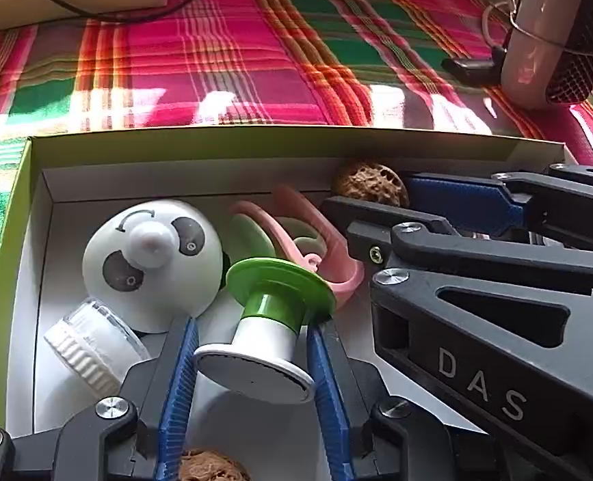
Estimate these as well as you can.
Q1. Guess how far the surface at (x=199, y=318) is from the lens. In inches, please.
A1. Its depth is about 5.2 inches.

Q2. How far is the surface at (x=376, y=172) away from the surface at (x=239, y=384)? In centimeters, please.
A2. I'd say 8.8 centimeters.

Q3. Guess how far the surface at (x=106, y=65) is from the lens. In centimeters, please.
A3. Close to 20.2 centimeters.

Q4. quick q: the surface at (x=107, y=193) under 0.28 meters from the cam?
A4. Yes

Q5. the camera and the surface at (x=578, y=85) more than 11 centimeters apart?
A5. Yes

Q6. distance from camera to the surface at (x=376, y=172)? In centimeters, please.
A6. I'd say 15.1 centimeters.

